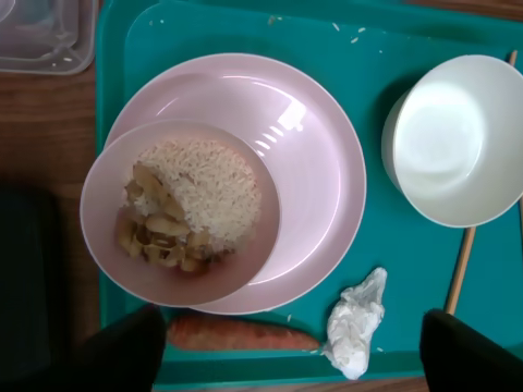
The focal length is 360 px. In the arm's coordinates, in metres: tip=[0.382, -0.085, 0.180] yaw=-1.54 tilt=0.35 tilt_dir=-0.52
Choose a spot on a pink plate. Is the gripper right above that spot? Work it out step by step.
Pink plate: at (235, 92)
Spot straight below the gripper: (249, 209)
Offset right in the picture ≈ -0.008 m
Offset up in the picture ≈ 0.082 m
Picture right, in the arm's axes = (cos(yaw), sin(yaw)) = (cos(-1.54), sin(-1.54)) = (0.031, -1.000)
Picture up, in the arm's axes = (-sin(yaw), cos(yaw)) = (1.000, 0.031)
Move = offset right * picture right + offset up * picture up = -0.008 * (0.031, -1.000) + 0.082 * (1.000, 0.031) = (0.082, 0.011) m
Target = tip + move = (0.382, -0.085) + (0.082, 0.011) = (0.464, -0.074) m
Length of the move = sqrt(0.082^2 + 0.011^2) = 0.083 m
Lined up (within 0.02 m)? 0.083 >= 0.02, so no
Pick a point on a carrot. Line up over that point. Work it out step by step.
Carrot: at (199, 332)
Spot straight below the gripper: (249, 209)
Offset right in the picture ≈ -0.037 m
Offset up in the picture ≈ -0.091 m
Picture right, in the arm's axes = (cos(yaw), sin(yaw)) = (cos(-1.54), sin(-1.54)) = (0.031, -1.000)
Picture up, in the arm's axes = (-sin(yaw), cos(yaw)) = (1.000, 0.031)
Move = offset right * picture right + offset up * picture up = -0.037 * (0.031, -1.000) + (-0.091) * (1.000, 0.031) = (-0.092, 0.034) m
Target = tip + move = (0.382, -0.085) + (-0.092, 0.034) = (0.290, -0.051) m
Length of the move = sqrt((-0.092)^2 + 0.034^2) = 0.098 m
Lined up before moving (within 0.02 m)? 0.098 >= 0.02, so no
